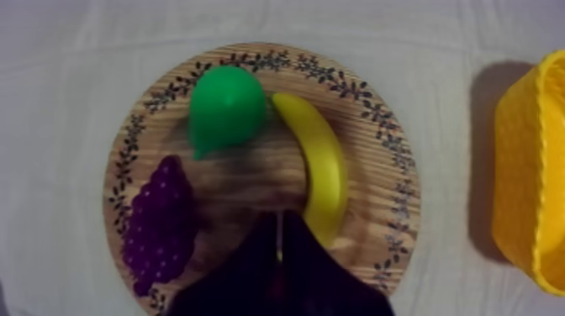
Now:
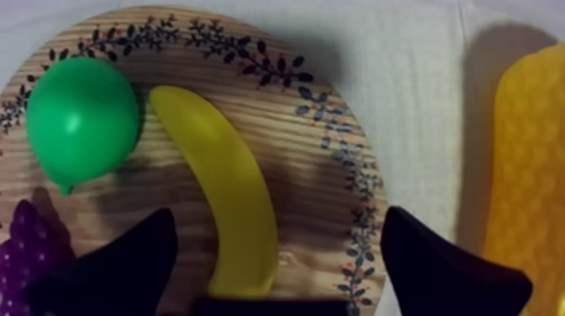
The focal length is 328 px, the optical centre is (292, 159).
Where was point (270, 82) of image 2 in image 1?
[346, 96]
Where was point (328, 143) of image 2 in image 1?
[380, 135]
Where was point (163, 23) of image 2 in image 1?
[280, 54]
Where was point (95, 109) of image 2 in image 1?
[246, 96]
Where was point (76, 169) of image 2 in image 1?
[226, 131]
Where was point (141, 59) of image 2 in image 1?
[264, 75]
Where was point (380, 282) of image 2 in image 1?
[414, 235]
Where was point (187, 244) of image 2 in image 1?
[284, 198]
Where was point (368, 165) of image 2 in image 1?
[405, 151]
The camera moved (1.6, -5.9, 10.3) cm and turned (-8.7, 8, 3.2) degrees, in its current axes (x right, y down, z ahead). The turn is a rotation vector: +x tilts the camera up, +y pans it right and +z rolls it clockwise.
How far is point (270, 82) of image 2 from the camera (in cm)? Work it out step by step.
In image 1: (346, 96)
Lens distortion: small
Corrected for the turn = (346, 96) rotated by (8.7, -8, -3.2) degrees = (296, 42)
Parallax in y = 42 - 82 = -40 px
Pixels from centre = 42 - 159 = -117 px
Depth = (focal length * move down - pixels from centre * move ahead) / parallax = (328 * (-5.9) - (-117) * 10.3) / (-40) = (-1935.2 - (-1205.1)) / (-40) = -730.1 / (-40) = 18.3 cm
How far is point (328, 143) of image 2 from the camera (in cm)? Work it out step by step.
In image 1: (380, 135)
Lens distortion: small
Corrected for the turn = (380, 135) rotated by (8.7, -8, -3.2) degrees = (331, 82)
Parallax in y = 82 - 143 = -61 px
Pixels from centre = 82 - 159 = -77 px
Depth = (focal length * move down - pixels from centre * move ahead) / parallax = (328 * (-5.9) - (-77) * 10.3) / (-61) = (-1935.2 - (-793.1)) / (-61) = -1142.1 / (-61) = 18.7 cm
